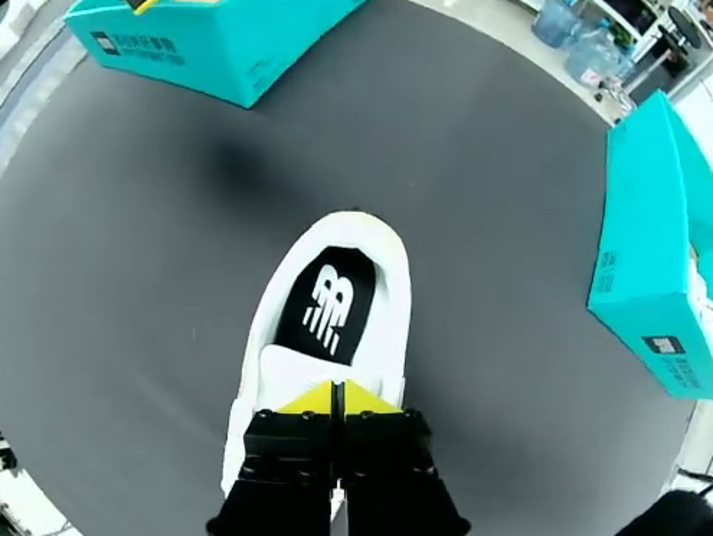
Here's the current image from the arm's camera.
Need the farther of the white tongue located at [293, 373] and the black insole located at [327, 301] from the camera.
The black insole.
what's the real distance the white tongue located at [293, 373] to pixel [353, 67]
32.5 cm.
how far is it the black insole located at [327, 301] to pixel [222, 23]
23.4 cm.
